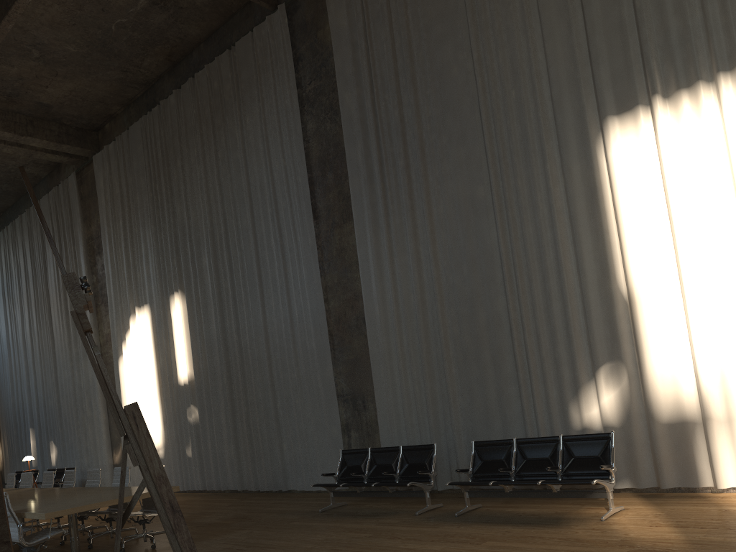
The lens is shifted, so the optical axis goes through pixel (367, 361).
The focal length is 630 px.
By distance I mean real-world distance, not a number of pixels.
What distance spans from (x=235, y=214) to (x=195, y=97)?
291 centimetres

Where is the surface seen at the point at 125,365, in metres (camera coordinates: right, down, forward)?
(-5.93, 0.10, 15.45)

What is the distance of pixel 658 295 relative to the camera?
282 inches

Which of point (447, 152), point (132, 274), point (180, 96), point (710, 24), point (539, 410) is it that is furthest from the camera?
point (132, 274)

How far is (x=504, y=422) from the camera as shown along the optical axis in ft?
28.1

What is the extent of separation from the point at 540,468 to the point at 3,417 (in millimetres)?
20120

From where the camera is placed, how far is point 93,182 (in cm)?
1671

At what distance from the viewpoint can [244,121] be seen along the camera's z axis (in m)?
12.0

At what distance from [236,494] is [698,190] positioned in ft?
31.6

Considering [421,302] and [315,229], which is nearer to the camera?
[421,302]

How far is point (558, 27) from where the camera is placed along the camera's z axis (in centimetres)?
784

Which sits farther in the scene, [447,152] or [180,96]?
[180,96]

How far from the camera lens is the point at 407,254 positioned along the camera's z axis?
9604 mm

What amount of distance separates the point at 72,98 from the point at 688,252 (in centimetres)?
1382

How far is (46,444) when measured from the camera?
62.1 feet

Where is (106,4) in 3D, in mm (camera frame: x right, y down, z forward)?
(-4824, -6569, 11632)

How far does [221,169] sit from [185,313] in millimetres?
3148

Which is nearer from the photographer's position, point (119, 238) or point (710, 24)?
point (710, 24)

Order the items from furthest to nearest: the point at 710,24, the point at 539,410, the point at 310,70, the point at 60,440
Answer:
the point at 60,440
the point at 310,70
the point at 539,410
the point at 710,24

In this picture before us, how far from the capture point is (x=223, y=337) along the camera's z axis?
12.7m

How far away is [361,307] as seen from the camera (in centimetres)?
1043

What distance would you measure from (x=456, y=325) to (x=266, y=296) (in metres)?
4.29

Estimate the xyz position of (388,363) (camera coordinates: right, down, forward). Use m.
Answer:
(0.32, 0.03, 9.85)
